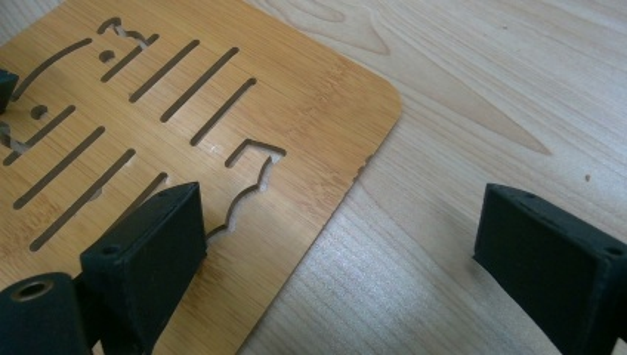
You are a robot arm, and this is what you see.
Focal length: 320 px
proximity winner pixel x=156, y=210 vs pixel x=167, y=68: pixel x=156, y=210
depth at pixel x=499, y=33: 13.9 cm
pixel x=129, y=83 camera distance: 12.2 cm
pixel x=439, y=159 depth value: 11.5 cm
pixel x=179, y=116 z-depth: 11.8 cm
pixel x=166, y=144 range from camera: 11.4 cm
